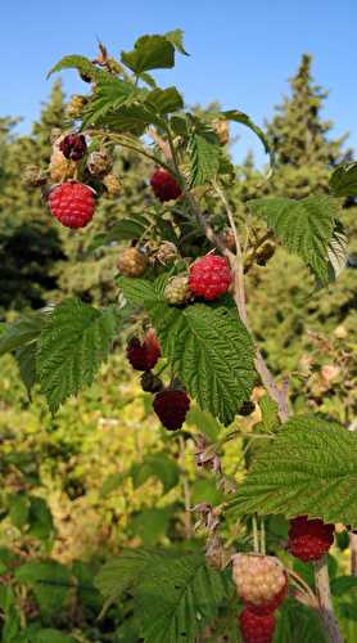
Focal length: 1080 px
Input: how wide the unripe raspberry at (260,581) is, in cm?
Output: 2.0
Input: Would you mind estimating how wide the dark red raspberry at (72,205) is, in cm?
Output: 1.9
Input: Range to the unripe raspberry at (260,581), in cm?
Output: 41.5
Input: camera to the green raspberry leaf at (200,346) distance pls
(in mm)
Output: 406
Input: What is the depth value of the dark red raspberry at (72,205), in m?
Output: 0.449
